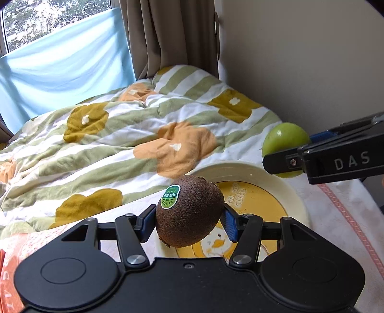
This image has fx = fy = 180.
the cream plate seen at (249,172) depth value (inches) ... 10.4
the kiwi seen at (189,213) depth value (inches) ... 4.6
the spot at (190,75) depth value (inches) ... 35.2
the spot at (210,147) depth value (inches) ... 23.9
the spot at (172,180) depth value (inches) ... 20.4
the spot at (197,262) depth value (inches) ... 2.4
